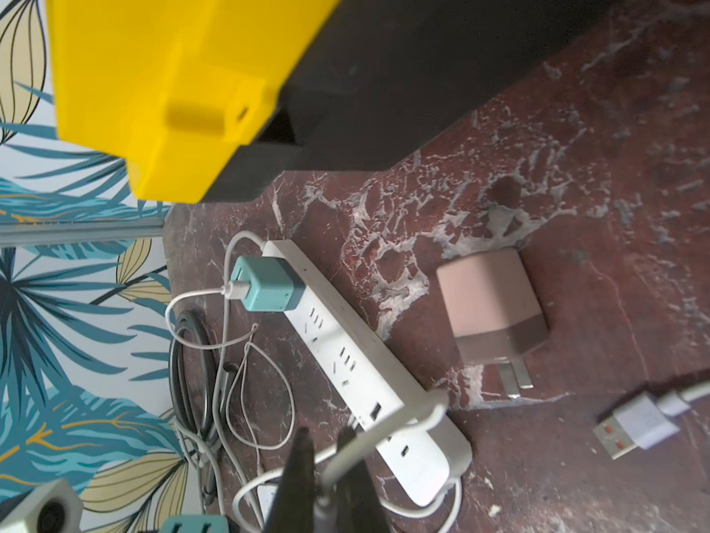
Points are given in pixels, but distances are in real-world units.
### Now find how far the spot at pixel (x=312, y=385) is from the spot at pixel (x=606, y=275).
About 252 millimeters

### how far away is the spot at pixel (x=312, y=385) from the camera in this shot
About 335 millimeters

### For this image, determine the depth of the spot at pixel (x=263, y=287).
About 249 millimeters

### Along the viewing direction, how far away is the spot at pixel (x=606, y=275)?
About 160 millimeters

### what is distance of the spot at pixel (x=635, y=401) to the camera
About 155 millimeters

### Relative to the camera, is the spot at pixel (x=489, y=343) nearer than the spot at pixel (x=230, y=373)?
Yes

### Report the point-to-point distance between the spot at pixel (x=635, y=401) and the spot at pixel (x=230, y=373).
About 409 millimeters

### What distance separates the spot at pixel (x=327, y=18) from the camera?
About 76 millimeters

